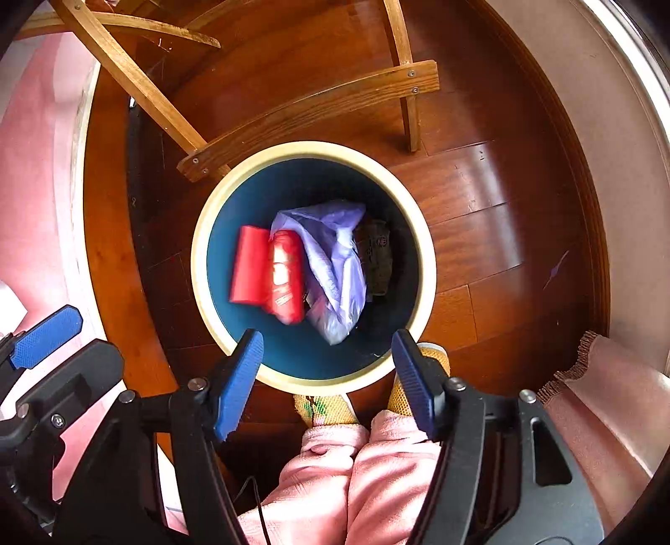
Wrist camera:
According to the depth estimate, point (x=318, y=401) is 47.9 centimeters from the camera.
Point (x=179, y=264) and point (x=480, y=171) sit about 76.0 centimeters from each other.
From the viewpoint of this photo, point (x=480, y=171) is 42.6 centimeters away.
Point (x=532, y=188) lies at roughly 39.6 centimeters from the camera.
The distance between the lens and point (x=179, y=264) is 62.4 centimeters.
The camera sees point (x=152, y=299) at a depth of 66.2 centimeters.
